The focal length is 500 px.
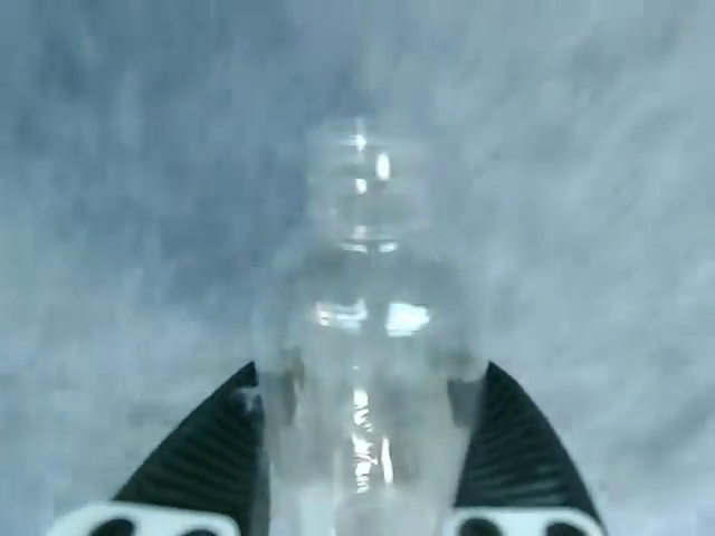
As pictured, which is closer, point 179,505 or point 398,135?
point 179,505

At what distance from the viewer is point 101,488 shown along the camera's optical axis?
0.156 metres

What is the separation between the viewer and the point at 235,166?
105 millimetres

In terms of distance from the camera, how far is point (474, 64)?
0.092m

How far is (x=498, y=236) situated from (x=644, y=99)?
0.036 metres

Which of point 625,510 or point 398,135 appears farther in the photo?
point 625,510

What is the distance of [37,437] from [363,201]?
122 millimetres

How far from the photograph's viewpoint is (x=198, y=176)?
0.107 m

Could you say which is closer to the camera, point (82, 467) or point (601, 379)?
point (601, 379)

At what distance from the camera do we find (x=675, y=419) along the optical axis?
12.8cm

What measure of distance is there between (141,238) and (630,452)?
5.29 inches

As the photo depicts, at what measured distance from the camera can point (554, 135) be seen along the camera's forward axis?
97mm

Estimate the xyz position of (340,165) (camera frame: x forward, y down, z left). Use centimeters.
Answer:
(10.3, -2.1, 0.6)

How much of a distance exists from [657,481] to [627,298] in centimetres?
6.1

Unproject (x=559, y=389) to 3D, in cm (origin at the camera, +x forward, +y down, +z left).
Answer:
(12.6, 3.0, -4.7)

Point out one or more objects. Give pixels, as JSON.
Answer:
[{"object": "uncapped bottle", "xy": [360, 280]}]

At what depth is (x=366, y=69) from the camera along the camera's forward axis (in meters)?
0.094

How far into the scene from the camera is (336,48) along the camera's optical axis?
9.3cm
